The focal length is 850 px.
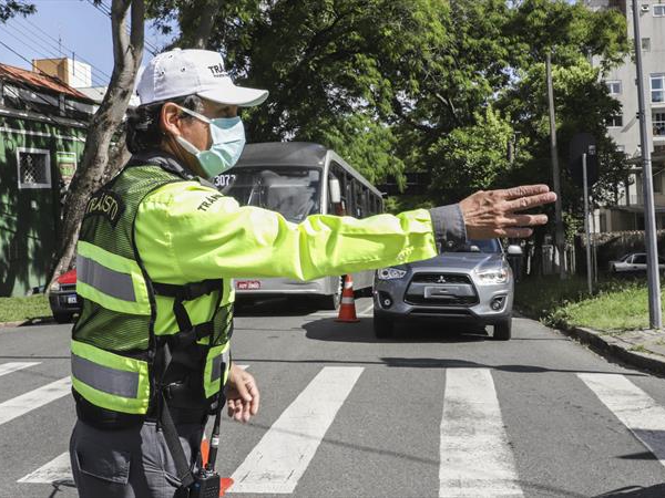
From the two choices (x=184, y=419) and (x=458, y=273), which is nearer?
(x=184, y=419)

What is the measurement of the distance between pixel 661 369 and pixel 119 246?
25.9ft

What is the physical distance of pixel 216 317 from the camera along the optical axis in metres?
2.23

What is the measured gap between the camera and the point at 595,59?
51.4 metres

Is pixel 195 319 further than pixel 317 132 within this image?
No

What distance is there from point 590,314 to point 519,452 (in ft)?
26.3

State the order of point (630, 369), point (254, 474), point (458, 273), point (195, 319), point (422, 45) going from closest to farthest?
point (195, 319)
point (254, 474)
point (630, 369)
point (458, 273)
point (422, 45)

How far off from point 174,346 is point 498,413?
5.05 m

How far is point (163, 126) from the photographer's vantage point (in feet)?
7.66

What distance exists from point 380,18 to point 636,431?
21688mm

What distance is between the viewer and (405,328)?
1335cm

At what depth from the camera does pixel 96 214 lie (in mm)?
2207

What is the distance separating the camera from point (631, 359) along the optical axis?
376 inches

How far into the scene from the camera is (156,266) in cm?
207

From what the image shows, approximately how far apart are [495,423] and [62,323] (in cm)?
1103

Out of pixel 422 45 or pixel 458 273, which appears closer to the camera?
pixel 458 273

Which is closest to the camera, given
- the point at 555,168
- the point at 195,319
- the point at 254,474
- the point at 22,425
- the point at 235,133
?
the point at 195,319

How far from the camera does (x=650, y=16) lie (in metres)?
53.7

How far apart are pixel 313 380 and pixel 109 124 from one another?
12406 millimetres

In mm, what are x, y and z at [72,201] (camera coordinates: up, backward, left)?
(1068, -19275, 5890)

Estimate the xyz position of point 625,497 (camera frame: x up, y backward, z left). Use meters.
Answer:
(-1.36, -4.67, -1.60)

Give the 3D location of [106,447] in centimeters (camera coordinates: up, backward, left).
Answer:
(-51, -217, 58)

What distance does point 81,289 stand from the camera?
88.4 inches
